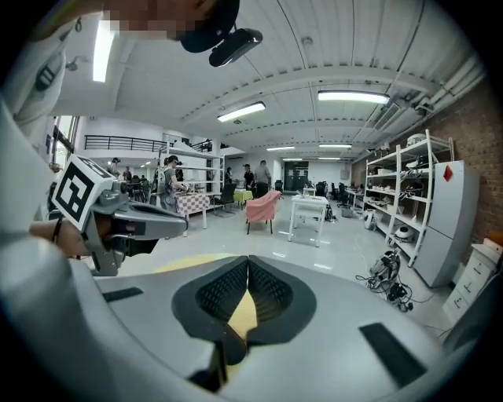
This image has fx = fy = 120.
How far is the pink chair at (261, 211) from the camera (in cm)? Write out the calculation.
Real size: about 60.3 cm
Edge pixels: (245, 208), (274, 214)
Size in pixels = sqrt((274 - 245)^2 + (214 - 208)^2) = 30 px
Distance from the camera = focal length * real size / size in pixels = 120 * 60.3 / 30 = 241.2 cm
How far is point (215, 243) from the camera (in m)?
1.97
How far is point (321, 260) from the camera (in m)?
1.46
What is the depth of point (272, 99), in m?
2.11
